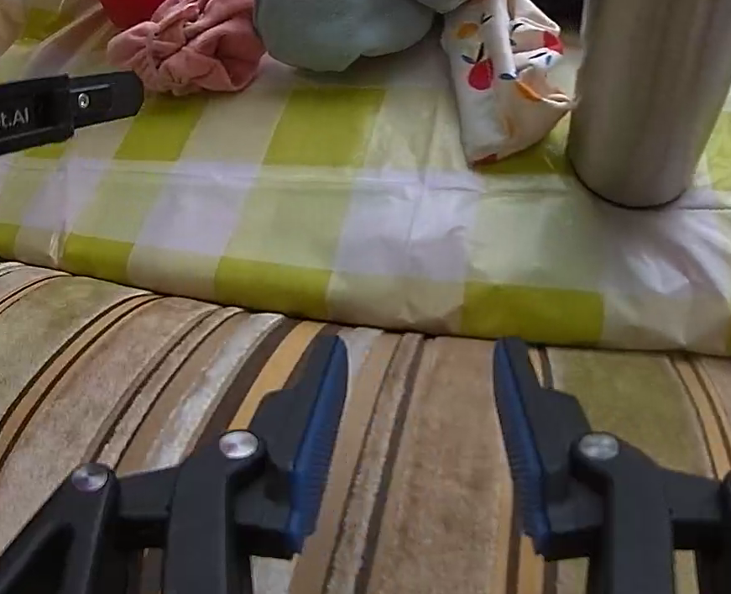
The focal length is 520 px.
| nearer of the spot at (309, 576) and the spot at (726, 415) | The spot at (309, 576) |
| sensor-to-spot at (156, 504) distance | 7.4 centimetres |
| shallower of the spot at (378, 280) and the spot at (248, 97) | The spot at (378, 280) |
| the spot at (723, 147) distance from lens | 20.0 centimetres |
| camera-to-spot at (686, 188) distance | 19.3 centimetres |
